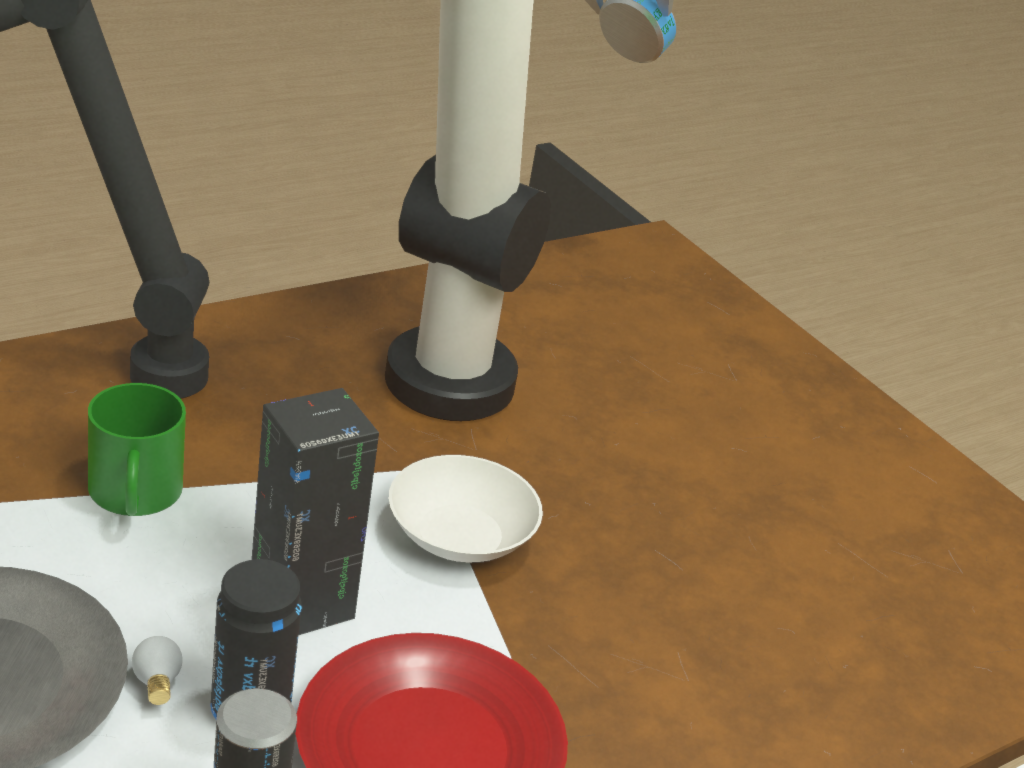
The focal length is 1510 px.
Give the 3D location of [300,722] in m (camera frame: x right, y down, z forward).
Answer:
(-0.162, 0.259, 1.158)

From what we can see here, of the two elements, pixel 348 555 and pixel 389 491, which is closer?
pixel 348 555

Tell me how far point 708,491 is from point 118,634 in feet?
1.98

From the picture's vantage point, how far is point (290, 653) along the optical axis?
113.3cm

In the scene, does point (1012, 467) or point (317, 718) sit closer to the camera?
point (317, 718)

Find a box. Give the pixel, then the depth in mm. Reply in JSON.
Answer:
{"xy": [316, 499], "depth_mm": 1183}

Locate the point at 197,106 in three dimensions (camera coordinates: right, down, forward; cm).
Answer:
(-73.8, -65.1, 355.3)

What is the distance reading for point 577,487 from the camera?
1.49m

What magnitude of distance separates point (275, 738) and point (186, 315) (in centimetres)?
56.6

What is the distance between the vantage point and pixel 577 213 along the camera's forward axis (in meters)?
3.02

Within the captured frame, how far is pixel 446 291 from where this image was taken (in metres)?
1.50

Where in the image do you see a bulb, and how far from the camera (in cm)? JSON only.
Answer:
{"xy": [157, 666], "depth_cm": 116.9}

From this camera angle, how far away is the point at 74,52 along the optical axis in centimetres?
132.1

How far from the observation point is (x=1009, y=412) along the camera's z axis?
2985 millimetres

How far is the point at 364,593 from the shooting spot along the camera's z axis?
131.7cm

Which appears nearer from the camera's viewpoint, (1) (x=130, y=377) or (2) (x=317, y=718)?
(2) (x=317, y=718)

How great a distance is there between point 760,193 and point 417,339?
218.9 centimetres

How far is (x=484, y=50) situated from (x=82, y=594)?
1.873 ft

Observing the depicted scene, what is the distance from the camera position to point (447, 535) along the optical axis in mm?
1392
